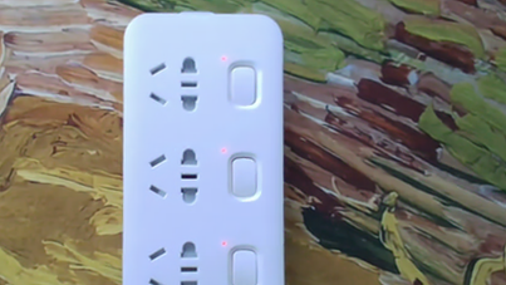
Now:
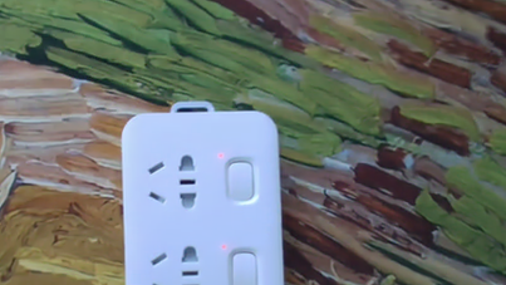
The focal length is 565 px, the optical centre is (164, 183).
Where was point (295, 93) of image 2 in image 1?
[298, 7]
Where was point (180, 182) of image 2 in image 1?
[181, 84]
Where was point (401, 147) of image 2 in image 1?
[405, 63]
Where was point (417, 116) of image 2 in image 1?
[421, 32]
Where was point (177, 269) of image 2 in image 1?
[176, 172]
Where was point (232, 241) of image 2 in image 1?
[233, 143]
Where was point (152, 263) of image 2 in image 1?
[151, 165]
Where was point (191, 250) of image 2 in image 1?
[190, 153]
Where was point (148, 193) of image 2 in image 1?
[149, 95]
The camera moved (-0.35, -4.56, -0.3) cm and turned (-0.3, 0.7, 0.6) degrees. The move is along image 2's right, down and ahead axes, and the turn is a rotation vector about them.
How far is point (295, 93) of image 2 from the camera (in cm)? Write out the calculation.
Same point in image 1: (298, 7)
Lens distortion: small
Corrected for the turn = (298, 7) rotated by (0.3, -0.7, -0.6) degrees = (289, 3)
Shift in y = 3 − 93 = -90 px
Pixels from centre = 3 − 183 = -180 px
Depth = (focal length × move down − pixels from centre × move ahead) / shift = (565 × (-4.56) − (-180) × (-0.3)) / (-90) = (-2576.4 − 54) / (-90) = -2630.4 / (-90) = 29.2 cm
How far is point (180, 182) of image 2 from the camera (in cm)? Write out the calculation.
Same point in image 1: (181, 84)
Lens distortion: small
Corrected for the turn = (181, 84) rotated by (0.3, -0.7, -0.6) degrees = (173, 81)
Shift in y = 81 − 182 = -101 px
Pixels from centre = 81 − 183 = -102 px
Depth = (focal length × move down − pixels from centre × move ahead) / shift = (565 × (-4.56) − (-102) × (-0.3)) / (-101) = (-2576.4 − 30.6) / (-101) = -2607 / (-101) = 25.8 cm
